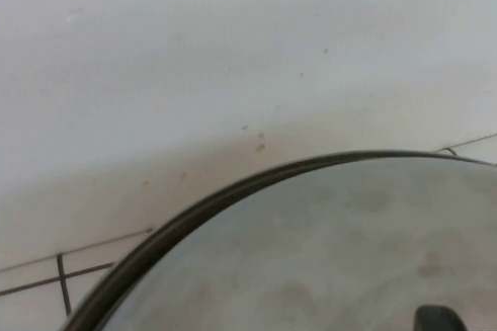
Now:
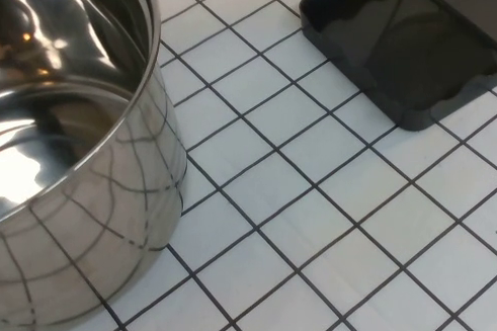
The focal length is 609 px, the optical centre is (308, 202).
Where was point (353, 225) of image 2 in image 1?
out of view
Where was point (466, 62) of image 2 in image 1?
out of view
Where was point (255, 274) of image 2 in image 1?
out of view
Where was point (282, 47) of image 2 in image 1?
out of view
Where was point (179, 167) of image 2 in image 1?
out of view
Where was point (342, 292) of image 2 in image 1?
out of view
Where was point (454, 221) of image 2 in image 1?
out of view
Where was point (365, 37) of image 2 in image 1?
out of view
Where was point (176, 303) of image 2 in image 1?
out of view
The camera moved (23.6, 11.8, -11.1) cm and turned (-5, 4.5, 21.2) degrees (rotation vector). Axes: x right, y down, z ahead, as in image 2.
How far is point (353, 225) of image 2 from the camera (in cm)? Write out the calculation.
Match in image 1: out of view, so can't triangulate
Depth ≈ 38.5 cm
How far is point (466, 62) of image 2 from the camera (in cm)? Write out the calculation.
Match in image 1: out of view, so can't triangulate
Depth ≈ 45.7 cm
